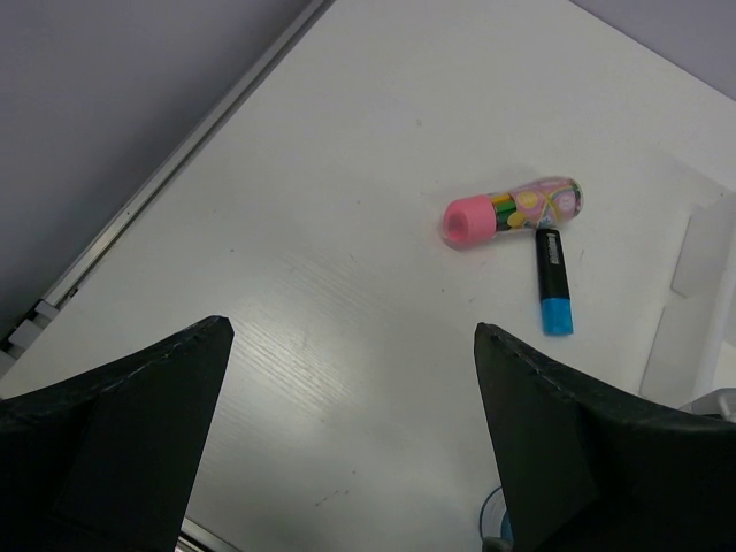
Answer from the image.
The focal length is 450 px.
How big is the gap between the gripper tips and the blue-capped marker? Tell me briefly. I'd put it at 13.3 in.
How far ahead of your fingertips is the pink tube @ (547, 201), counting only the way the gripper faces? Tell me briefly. Approx. 9.4 in.
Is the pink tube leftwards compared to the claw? no
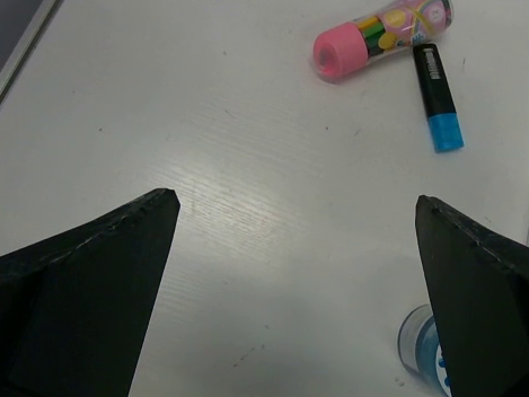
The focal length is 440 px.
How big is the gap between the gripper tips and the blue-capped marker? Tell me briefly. I'd put it at 11.4 in.
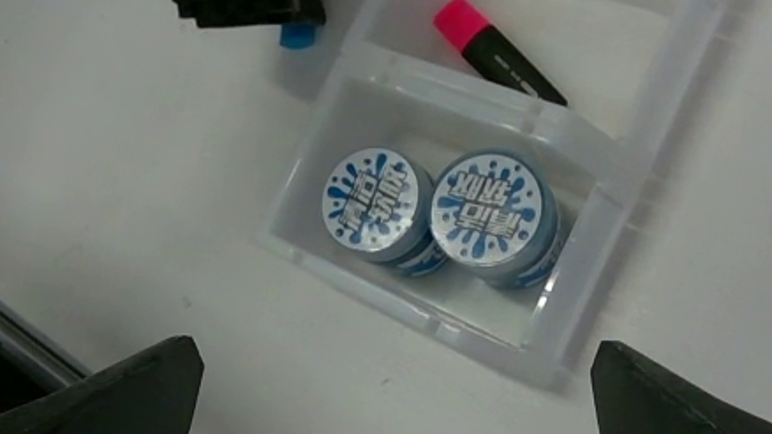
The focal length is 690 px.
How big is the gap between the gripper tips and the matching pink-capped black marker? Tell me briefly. I'd put it at 12.8 in.
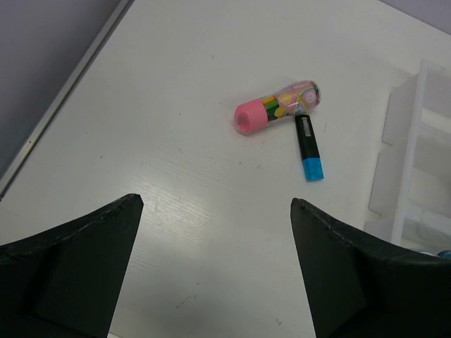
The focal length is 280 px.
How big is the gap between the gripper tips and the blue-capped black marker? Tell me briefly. I'd put it at 12.4 in.
